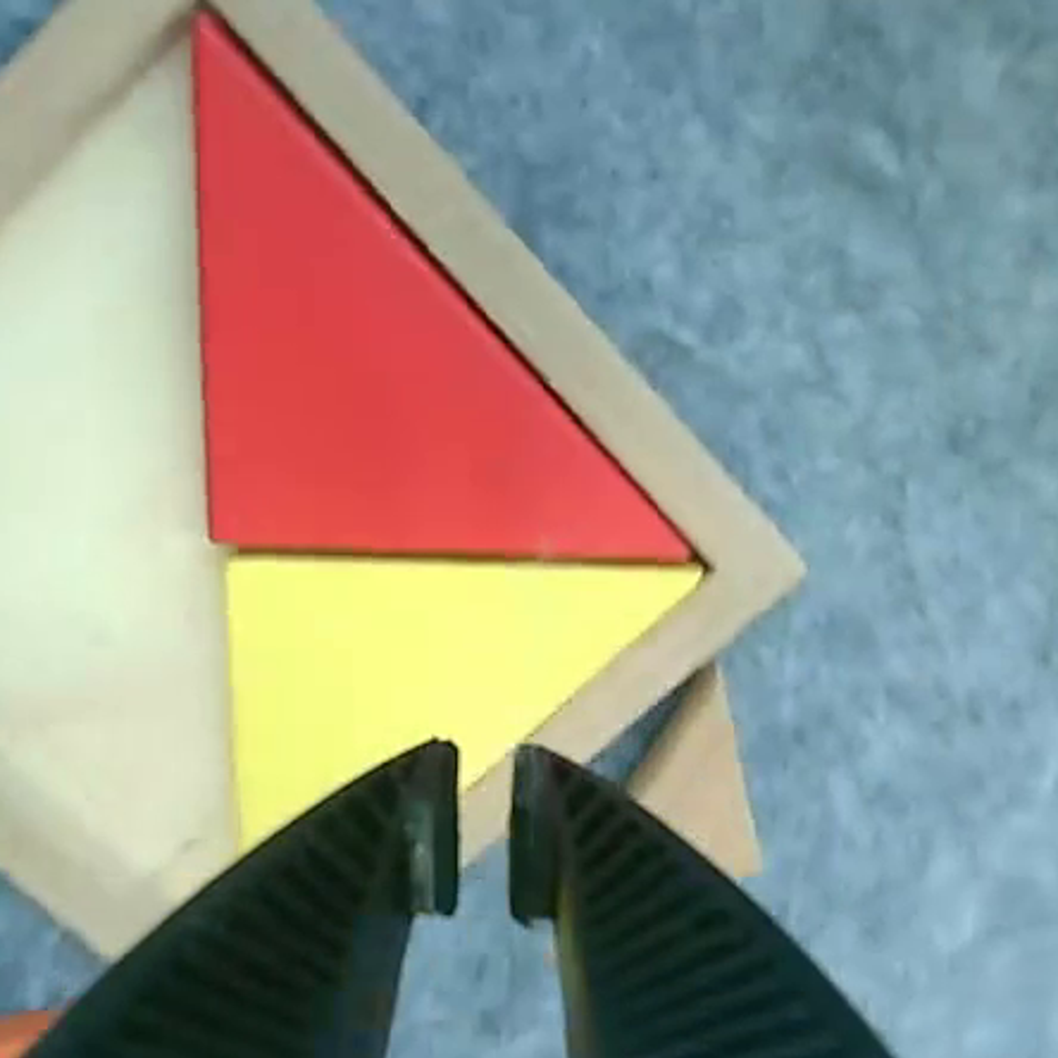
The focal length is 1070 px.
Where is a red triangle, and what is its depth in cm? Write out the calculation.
Position in the image: (380, 422)
Endpoints: (210, 498), (451, 281)
Size in the image = √((451 − 210)² + (498 − 281)²) = 324 px
Real size ≈ 4.4 cm
Distance from the camera = focal length × real size ÷ size in the image = 1070 × 4.4 ÷ 324 = 14.5 cm
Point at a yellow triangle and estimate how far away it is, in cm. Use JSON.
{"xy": [365, 656], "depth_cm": 15.2}
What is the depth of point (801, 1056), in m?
0.082
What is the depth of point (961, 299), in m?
0.153
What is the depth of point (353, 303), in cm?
14.2
